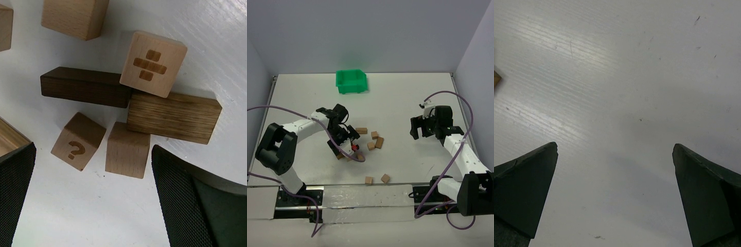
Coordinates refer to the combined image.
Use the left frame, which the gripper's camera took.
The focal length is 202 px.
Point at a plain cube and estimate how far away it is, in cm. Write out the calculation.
Position in the image: (127, 149)
Edges: (122, 174), (131, 130)
Size in the image = √((131 − 122)² + (174 − 130)²) = 45 px
Physical size ≈ 3.4 cm
Distance from the camera = focal length × physical size / size in the image = 202 × 3.4 / 45 = 15.3 cm
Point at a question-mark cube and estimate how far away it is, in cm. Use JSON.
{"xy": [77, 140], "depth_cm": 14.9}
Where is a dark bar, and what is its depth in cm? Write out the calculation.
Position in the image: (85, 86)
Edges: (40, 80), (131, 92)
Size in the image = √((131 − 40)² + (92 − 80)²) = 92 px
Physical size ≈ 6.0 cm
Distance from the camera = focal length × physical size / size in the image = 202 × 6.0 / 92 = 13.2 cm
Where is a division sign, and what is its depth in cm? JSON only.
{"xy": [152, 64], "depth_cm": 11.2}
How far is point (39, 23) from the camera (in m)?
0.145
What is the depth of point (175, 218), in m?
0.102
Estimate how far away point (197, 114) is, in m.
0.133
